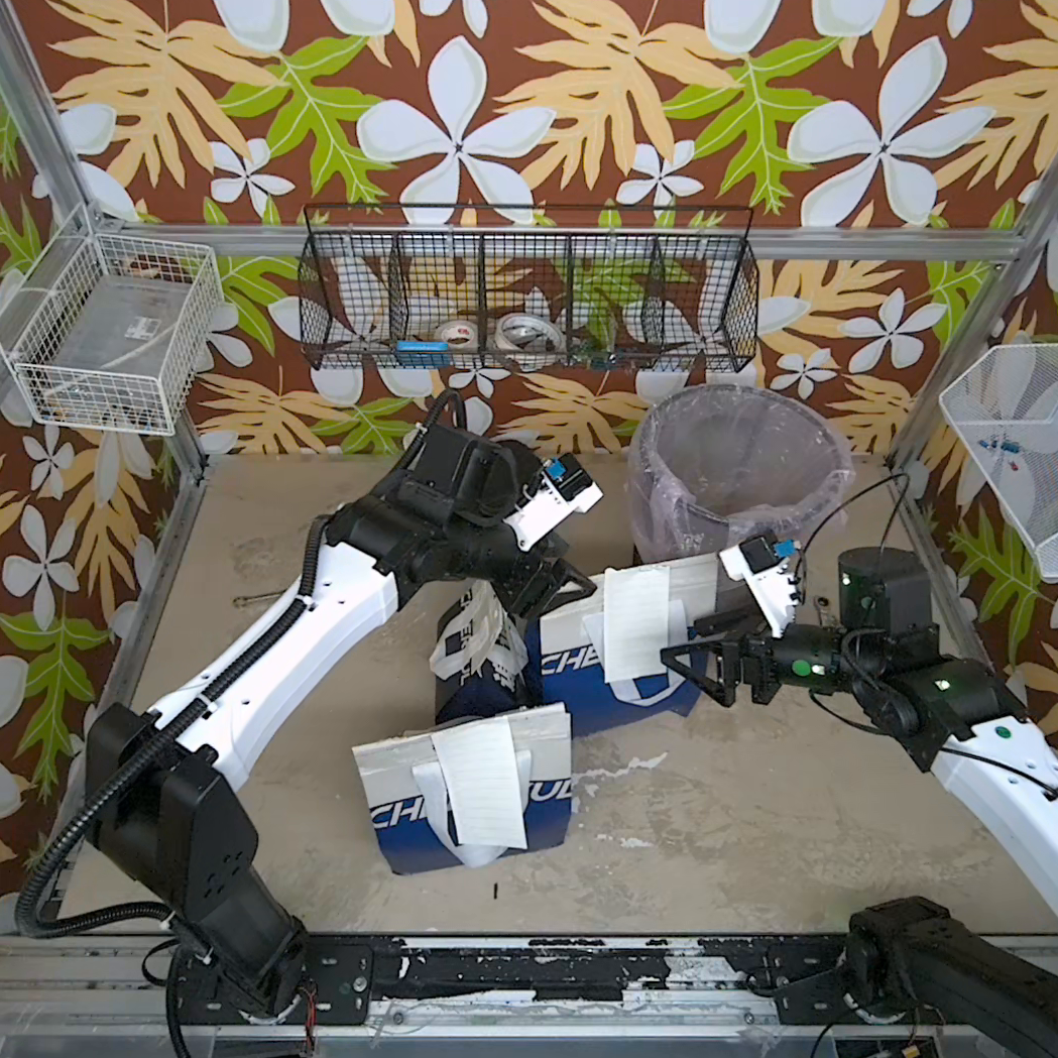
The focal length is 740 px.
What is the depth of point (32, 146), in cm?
84.4
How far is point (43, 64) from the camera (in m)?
0.81
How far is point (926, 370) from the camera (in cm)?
114.1
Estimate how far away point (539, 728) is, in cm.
67.4
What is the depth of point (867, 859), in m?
0.83
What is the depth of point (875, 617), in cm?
59.7
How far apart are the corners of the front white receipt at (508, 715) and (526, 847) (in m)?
0.13
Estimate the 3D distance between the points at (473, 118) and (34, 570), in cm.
73.0
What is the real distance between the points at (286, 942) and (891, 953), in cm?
53.0
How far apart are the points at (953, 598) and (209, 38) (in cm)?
122.3
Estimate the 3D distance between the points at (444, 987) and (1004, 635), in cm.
84.7
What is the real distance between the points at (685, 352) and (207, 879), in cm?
92.7
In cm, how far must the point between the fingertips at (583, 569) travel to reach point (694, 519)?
14.6
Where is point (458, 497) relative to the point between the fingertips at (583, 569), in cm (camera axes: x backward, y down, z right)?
13.8, -6.7, -11.9
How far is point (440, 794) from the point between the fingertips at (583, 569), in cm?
26.0
